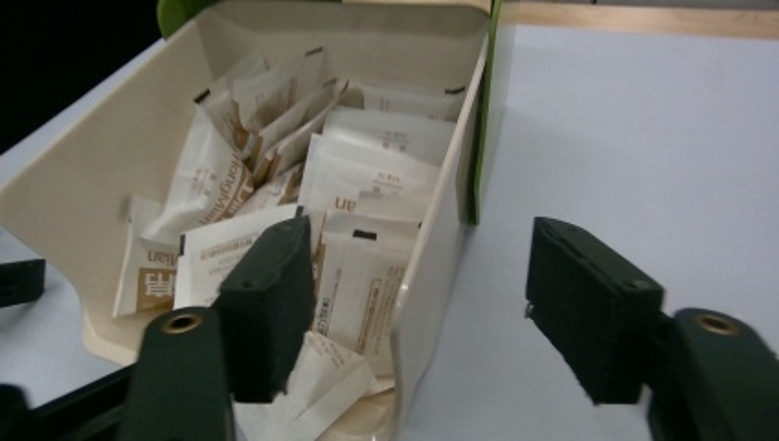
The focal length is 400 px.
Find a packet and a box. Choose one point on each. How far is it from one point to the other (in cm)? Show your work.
Packet: at (212, 188), depth: about 18.0 cm
Box: at (406, 43), depth: about 17.5 cm
Difference in the image plane: about 10.8 cm
Depth difference = 18.0 - 17.5 = 0.5 cm
Total distance = sqrt(difference in the image plane^2 + depth difference^2) = sqrt(10.8^2 + 0.5^2) = 10.8 cm
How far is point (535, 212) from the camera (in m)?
0.235
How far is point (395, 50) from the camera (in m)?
0.179
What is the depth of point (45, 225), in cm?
13.7
